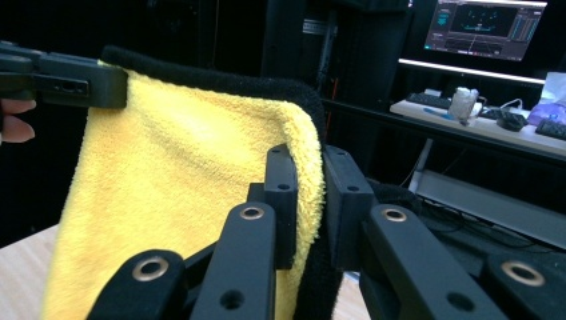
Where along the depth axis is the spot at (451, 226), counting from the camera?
1743 mm
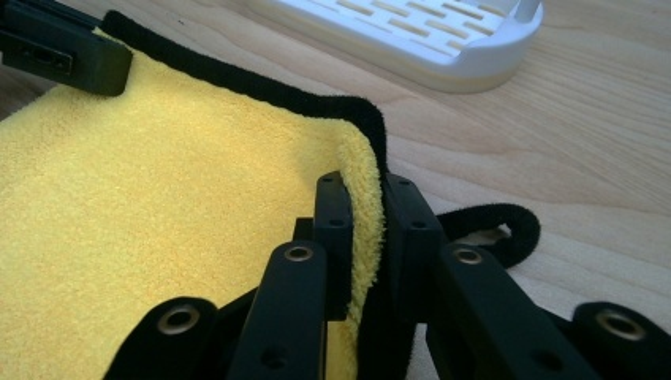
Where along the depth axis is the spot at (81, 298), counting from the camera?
92 mm
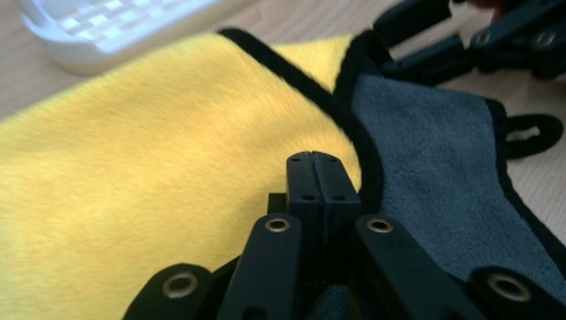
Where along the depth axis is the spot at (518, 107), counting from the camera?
180 mm
